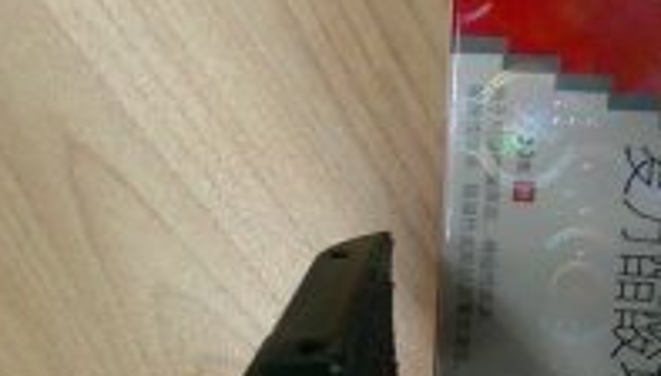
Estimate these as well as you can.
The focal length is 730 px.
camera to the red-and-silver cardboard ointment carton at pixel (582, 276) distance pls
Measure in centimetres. 10.4 centimetres
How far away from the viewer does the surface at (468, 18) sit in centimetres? 10.6 centimetres
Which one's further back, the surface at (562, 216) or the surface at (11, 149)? The surface at (11, 149)
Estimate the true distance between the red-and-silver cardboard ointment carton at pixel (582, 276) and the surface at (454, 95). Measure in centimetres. 3.3 centimetres
